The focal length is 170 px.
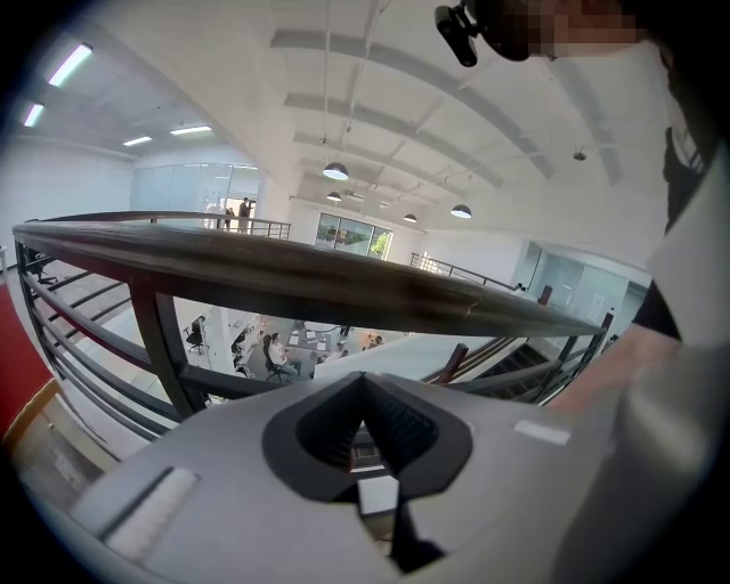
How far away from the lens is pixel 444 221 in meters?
5.315

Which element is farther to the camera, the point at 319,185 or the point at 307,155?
the point at 319,185

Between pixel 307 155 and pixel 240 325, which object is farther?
pixel 307 155

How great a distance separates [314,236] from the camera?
6.547 meters

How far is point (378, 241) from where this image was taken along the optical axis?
6951 millimetres

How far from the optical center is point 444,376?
231.5 centimetres

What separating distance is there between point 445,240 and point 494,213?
6.635 feet

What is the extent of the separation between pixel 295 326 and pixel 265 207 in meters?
3.848

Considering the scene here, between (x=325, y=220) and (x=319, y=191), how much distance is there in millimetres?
1163

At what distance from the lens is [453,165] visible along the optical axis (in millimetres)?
3368

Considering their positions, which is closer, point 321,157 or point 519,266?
point 519,266

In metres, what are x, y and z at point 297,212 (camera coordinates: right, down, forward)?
(-2.503, -3.245, 6.186)

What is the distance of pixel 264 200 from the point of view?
3619 millimetres

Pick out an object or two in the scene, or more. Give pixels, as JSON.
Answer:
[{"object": "handrail", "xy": [285, 268]}]

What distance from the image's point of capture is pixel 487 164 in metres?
2.818

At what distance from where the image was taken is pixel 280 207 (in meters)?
4.881

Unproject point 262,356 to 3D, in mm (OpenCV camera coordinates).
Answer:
(-2588, 1619, 4081)

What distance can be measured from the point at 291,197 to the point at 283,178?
1685 mm
